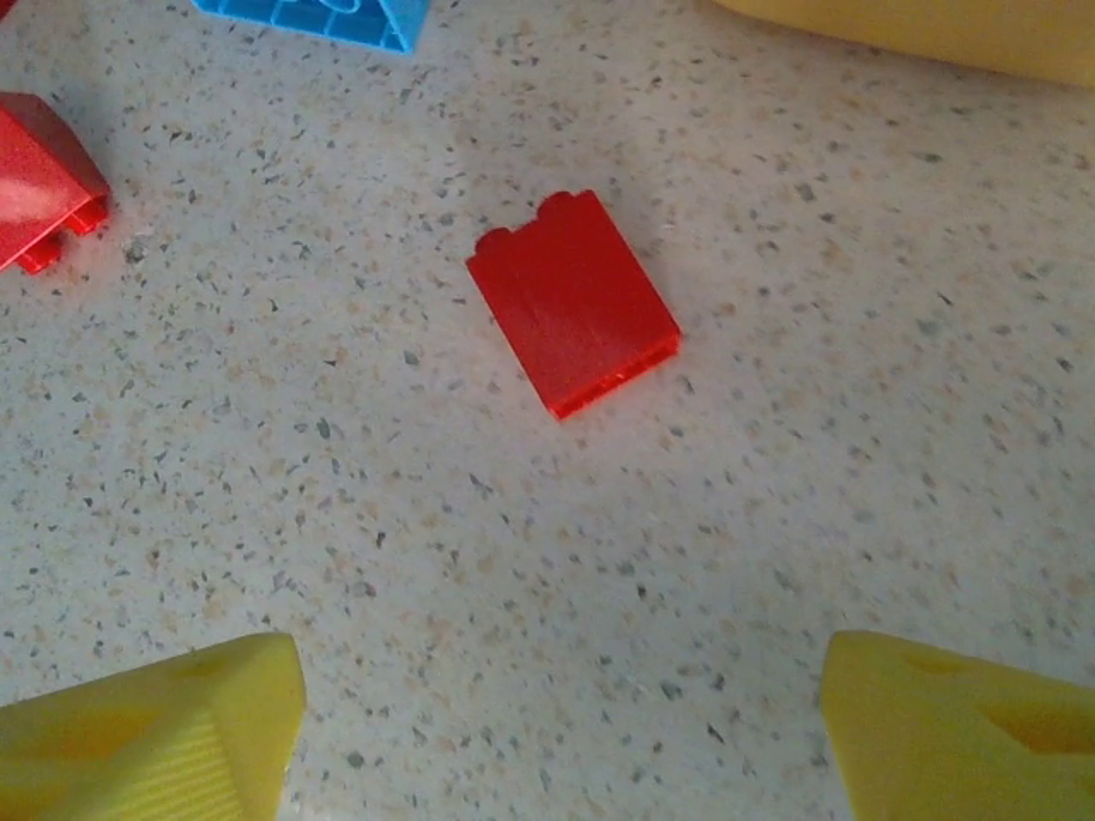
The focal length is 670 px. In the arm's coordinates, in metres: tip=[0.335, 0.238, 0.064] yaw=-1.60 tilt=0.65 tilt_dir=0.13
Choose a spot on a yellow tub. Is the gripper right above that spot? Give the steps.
Yellow tub: pixel (1032, 38)
Where the gripper would land: (587, 622)
Offset right in the image ≈ 0.091 m
Offset up in the image ≈ 0.113 m
Image right, in the arm's axes = (cos(yaw), sin(yaw)) = (cos(-1.60), sin(-1.60)) = (-0.029, -1.000)
Image up, in the arm's axes = (-sin(yaw), cos(yaw)) = (1.000, -0.029)
Move = offset right × image right + offset up × image up = 0.091 × (-0.029, -1.000) + 0.113 × (1.000, -0.029) = (0.110, -0.094) m
Goal = tip + move = (0.335, 0.238) + (0.110, -0.094) = (0.445, 0.144) m
Distance to move = √(0.110² + (-0.094)²) = 0.145 m
Lined up (within 0.02 m)? 0.145 ≥ 0.02, so no
